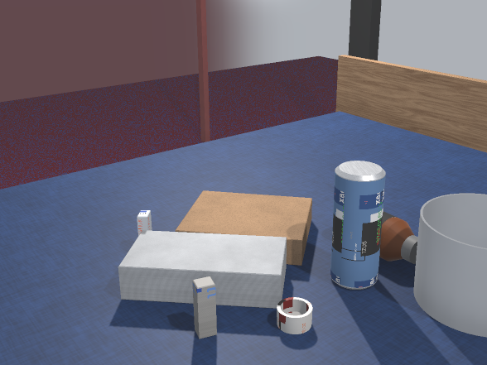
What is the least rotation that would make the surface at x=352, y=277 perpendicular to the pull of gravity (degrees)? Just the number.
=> 90
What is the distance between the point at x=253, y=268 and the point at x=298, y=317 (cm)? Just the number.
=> 7
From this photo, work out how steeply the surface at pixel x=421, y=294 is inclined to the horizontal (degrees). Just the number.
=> 89
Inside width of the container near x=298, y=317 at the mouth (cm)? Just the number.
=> 3
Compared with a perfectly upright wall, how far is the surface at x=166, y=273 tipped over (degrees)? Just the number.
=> 2
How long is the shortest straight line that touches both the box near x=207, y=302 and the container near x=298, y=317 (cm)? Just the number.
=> 6
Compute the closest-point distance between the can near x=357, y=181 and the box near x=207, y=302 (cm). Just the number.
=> 15
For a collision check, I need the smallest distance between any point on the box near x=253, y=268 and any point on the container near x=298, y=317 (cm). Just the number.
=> 1
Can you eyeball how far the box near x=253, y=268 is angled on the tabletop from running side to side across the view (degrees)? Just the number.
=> 8
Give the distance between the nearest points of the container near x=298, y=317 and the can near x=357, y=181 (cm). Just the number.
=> 7
